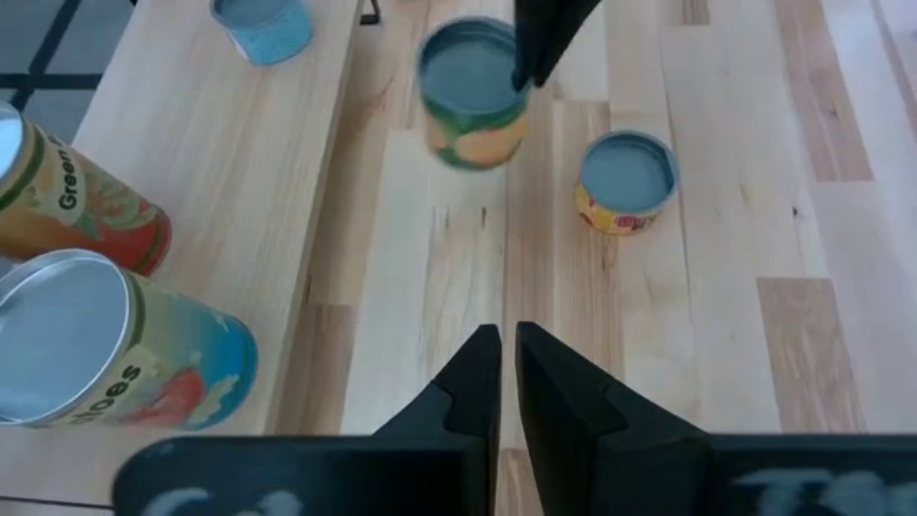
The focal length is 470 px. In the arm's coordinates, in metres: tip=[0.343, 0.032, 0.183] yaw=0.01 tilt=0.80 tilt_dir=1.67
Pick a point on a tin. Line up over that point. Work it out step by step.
Tin: pixel (122, 356)
Where the gripper would land: (508, 429)
Gap right in the picture ≈ -0.145 m
Gap up in the picture ≈ 0.012 m
Picture right, in the arm's axes = (cos(yaw), sin(yaw)) = (cos(0.01), sin(0.01)) = (1.000, 0.010)
Picture up, in the arm's axes = (-sin(yaw), cos(yaw)) = (-0.010, 1.000)
Move = gap right · picture right + gap up · picture up = -0.145 · (1.000, 0.010) + 0.012 · (-0.010, 1.000) = (-0.145, 0.011) m
Goal = tip + move = (0.343, 0.032) + (-0.145, 0.011) = (0.198, 0.043) m
Distance to move = √((-0.145)² + 0.011²) = 0.145 m
Lined up already (within 0.02 m)? 0.145 ≥ 0.02, so no
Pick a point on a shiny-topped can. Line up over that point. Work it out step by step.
Shiny-topped can: pixel (628, 174)
Where the gripper would land: (508, 429)
Gap right in the picture ≈ 0.088 m
Gap up in the picture ≈ 0.158 m
Picture right, in the arm's axes = (cos(yaw), sin(yaw)) = (cos(0.01), sin(0.01)) = (1.000, 0.010)
Picture up, in the arm's axes = (-sin(yaw), cos(yaw)) = (-0.010, 1.000)
Move = gap right · picture right + gap up · picture up = 0.088 · (1.000, 0.010) + 0.158 · (-0.010, 1.000) = (0.086, 0.159) m
Goal = tip + move = (0.343, 0.032) + (0.086, 0.159) = (0.429, 0.191) m
Distance to move = √(0.086² + 0.159²) = 0.181 m
Lined up already (within 0.02 m)? 0.181 ≥ 0.02, so no
